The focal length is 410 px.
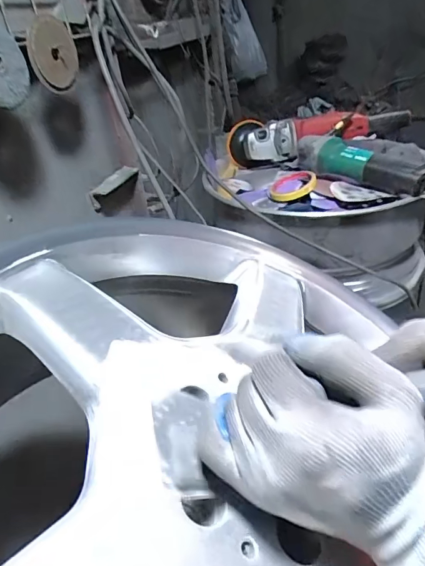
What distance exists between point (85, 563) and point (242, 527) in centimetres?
9.3

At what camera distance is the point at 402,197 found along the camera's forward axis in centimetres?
72.2

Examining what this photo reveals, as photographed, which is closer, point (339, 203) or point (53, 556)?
point (53, 556)

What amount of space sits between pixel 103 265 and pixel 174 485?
0.744 feet

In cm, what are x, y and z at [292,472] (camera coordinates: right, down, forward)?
(3.9, 9.3, 20.0)

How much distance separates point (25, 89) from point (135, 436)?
15.64 inches

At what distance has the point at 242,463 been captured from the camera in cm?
23.3

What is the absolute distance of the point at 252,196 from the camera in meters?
0.821

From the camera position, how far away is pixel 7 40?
433 mm

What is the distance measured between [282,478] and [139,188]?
0.681 metres

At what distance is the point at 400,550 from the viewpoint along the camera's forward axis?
21.1 centimetres

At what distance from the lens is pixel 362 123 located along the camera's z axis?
91.5 centimetres

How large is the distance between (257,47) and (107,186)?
1488 mm

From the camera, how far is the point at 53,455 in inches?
22.97

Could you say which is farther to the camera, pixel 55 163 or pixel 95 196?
pixel 95 196

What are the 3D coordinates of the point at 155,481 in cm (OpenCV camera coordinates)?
(-3.5, 12.2, 25.2)

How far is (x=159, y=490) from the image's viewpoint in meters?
0.250

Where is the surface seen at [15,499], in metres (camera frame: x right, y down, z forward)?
(-0.266, 0.292, 0.552)

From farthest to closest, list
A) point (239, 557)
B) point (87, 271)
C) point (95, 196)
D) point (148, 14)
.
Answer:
point (148, 14)
point (95, 196)
point (87, 271)
point (239, 557)

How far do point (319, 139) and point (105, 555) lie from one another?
0.767 meters

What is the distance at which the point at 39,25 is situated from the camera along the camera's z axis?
47.7 cm

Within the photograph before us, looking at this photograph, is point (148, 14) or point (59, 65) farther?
point (148, 14)

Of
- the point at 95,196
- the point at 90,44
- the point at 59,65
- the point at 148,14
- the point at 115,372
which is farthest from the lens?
the point at 148,14
